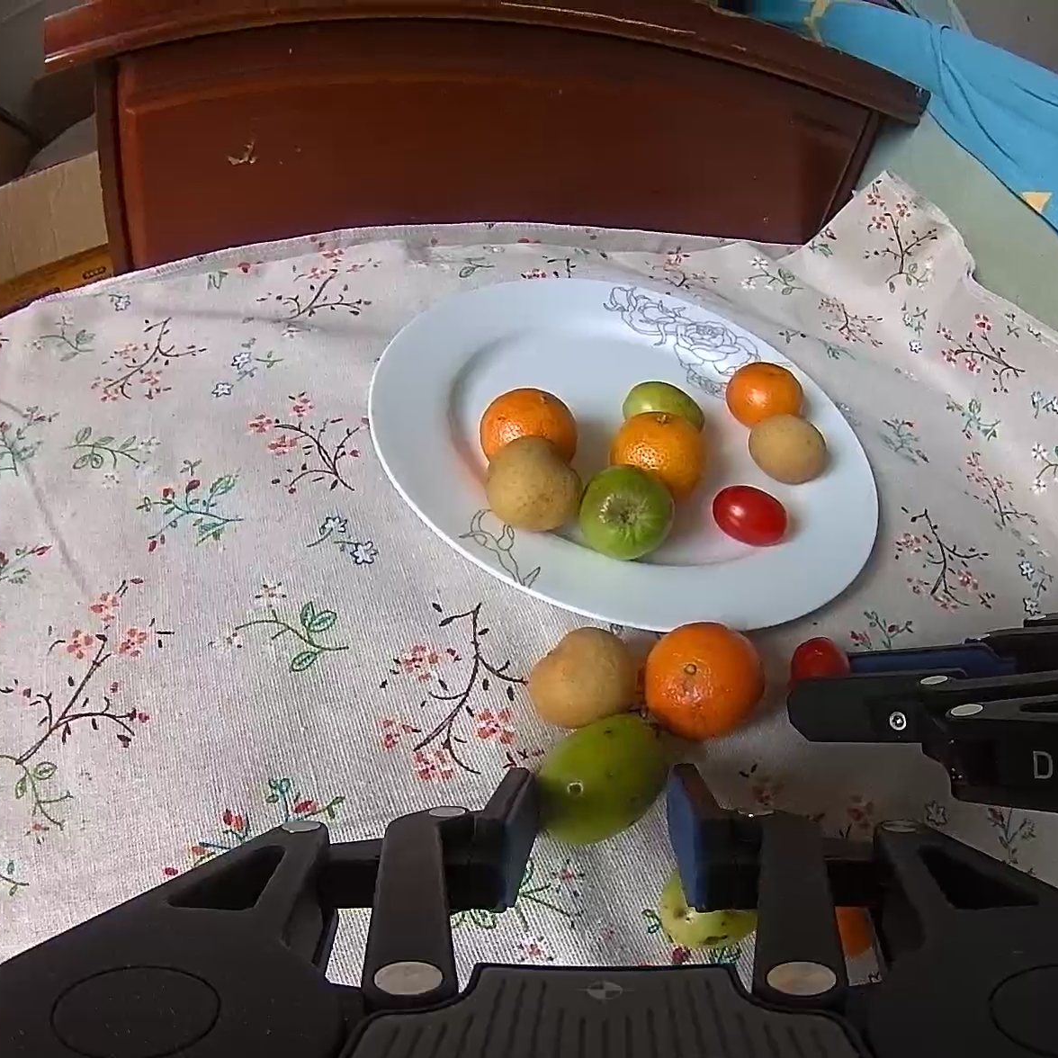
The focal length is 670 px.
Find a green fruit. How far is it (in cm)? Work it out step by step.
Pixel: (597, 781)
Edge pixels: (576, 732), (622, 829)
Size in the image = √((622 − 576)² + (829 − 732)²) = 107 px
Physical size ≈ 2.6 cm
Depth = focal length × physical size / size in the image = 670 × 2.6 / 107 = 16.3 cm
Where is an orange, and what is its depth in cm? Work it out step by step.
Pixel: (703, 672)
Edge pixels: (644, 681), (764, 681)
Size in the image = 764 − 644 = 120 px
Physical size ≈ 3.3 cm
Depth = focal length × physical size / size in the image = 670 × 3.3 / 120 = 18.4 cm
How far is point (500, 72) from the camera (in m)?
0.238
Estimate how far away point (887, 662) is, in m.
0.187
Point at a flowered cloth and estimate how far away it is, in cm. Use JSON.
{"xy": [173, 623], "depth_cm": 17.1}
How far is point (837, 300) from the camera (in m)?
0.398
